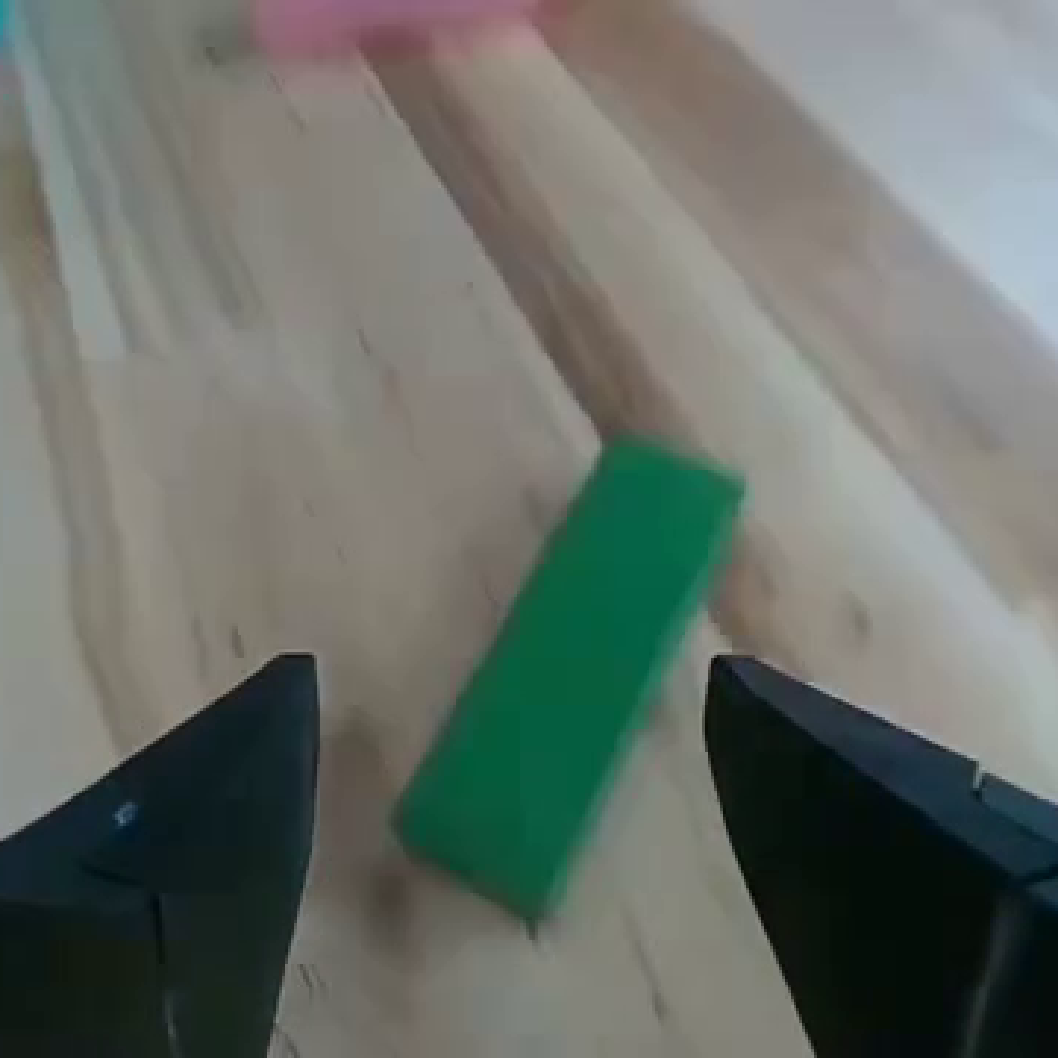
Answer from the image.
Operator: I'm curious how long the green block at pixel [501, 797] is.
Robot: Maybe 7.5 centimetres.
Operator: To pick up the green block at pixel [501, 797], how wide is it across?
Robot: About 2.3 centimetres.
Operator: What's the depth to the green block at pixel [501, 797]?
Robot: I'd estimate 13.1 centimetres.
